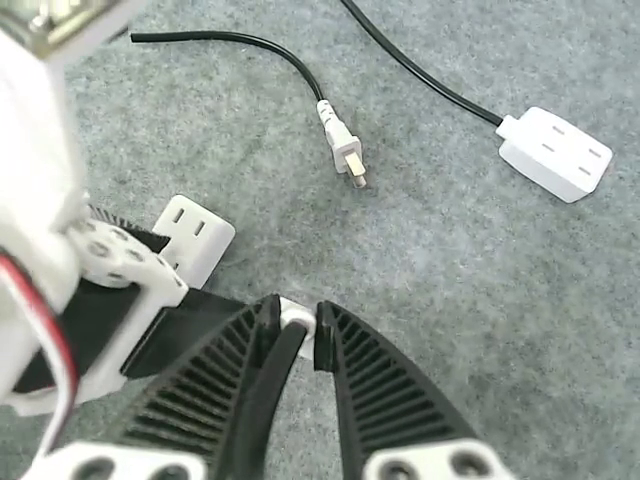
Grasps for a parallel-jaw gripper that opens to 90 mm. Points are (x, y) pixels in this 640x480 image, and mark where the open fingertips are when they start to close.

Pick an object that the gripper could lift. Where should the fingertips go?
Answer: [[307, 159], [365, 133]]

